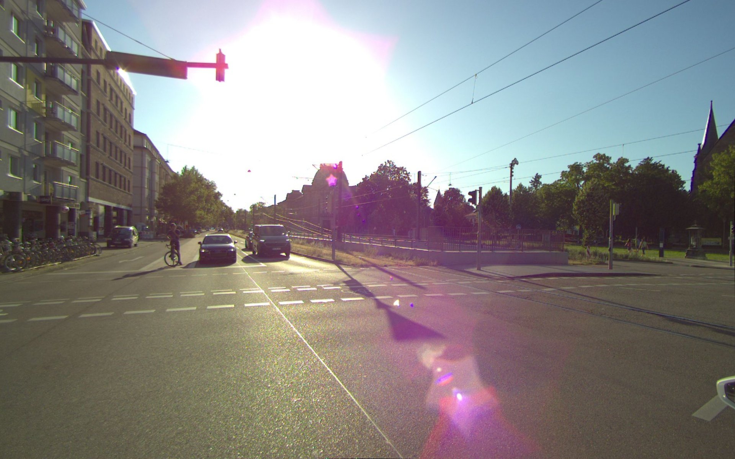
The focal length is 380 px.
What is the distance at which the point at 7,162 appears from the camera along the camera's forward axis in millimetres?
23096

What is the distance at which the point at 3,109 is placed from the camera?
2231cm

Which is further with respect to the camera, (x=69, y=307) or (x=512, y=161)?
(x=512, y=161)

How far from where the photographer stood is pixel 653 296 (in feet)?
30.3

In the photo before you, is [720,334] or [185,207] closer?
[720,334]

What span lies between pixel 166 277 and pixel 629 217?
74.0 meters

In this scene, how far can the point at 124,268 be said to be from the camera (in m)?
15.5

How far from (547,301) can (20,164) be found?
31497 mm

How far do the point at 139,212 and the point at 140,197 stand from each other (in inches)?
104

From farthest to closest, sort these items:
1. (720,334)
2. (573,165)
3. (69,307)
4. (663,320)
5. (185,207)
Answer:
(573,165)
(185,207)
(69,307)
(663,320)
(720,334)

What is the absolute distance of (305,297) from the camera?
868 cm

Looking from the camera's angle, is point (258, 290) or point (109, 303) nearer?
point (109, 303)

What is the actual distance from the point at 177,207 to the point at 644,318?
74.7m

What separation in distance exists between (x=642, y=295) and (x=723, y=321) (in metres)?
2.61

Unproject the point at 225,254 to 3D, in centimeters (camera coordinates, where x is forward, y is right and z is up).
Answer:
(1870, -718, -106)

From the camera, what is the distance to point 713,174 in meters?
53.5

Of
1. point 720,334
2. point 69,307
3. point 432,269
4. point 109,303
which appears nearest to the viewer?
point 720,334

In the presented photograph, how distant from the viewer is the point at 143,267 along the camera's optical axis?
15577 mm

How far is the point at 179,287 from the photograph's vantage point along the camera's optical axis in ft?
33.2

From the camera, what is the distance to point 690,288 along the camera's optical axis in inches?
417

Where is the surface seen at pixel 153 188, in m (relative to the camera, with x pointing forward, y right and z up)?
(73.09, -42.02, 8.11)

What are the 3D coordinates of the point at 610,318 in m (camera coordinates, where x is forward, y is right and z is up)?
(6.96, 4.43, -1.54)

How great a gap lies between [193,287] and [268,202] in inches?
2261
